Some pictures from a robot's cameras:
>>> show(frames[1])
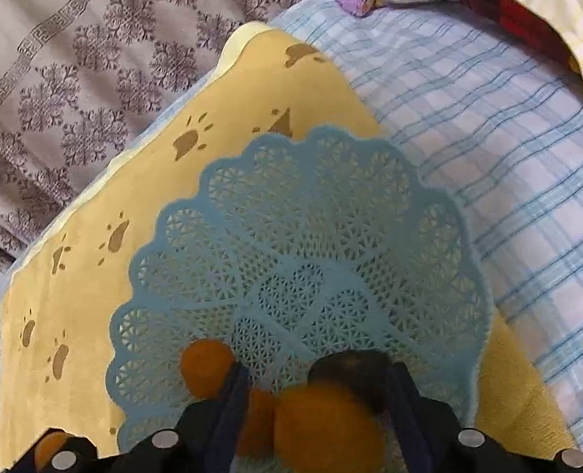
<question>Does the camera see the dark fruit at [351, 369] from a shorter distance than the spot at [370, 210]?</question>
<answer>yes</answer>
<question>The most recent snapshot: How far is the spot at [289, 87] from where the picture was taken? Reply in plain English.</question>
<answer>It's about 32.0cm away.</answer>
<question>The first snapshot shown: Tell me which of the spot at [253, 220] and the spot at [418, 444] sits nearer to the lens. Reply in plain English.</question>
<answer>The spot at [418, 444] is in front.</answer>
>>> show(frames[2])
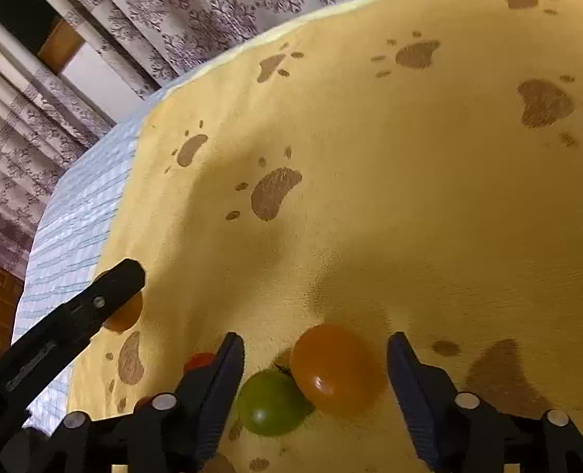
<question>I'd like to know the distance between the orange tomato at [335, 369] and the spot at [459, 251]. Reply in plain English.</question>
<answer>Just about 7.8cm.</answer>
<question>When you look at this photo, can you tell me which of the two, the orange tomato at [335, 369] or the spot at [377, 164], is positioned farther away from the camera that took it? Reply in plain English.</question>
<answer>I'd go with the spot at [377, 164].</answer>
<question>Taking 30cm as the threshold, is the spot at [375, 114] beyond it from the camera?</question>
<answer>no</answer>
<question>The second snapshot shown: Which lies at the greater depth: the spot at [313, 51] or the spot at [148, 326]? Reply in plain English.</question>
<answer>That would be the spot at [313, 51].</answer>
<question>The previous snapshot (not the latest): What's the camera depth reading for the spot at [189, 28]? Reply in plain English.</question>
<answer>The depth is 67.3cm.</answer>
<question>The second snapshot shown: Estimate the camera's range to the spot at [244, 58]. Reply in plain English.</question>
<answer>34.9cm, roughly.</answer>
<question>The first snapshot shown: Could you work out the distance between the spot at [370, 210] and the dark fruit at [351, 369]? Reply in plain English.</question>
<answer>Close to 8.0cm.</answer>
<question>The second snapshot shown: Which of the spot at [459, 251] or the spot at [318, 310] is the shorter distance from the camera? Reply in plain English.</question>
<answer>the spot at [459, 251]</answer>
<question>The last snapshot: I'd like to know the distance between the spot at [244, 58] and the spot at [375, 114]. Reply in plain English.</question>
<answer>My estimate is 23.0cm.</answer>
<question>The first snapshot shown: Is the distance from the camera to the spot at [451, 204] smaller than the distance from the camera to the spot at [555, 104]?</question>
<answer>yes</answer>
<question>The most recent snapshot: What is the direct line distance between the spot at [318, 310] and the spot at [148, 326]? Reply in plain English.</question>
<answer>I get 14.2cm.</answer>
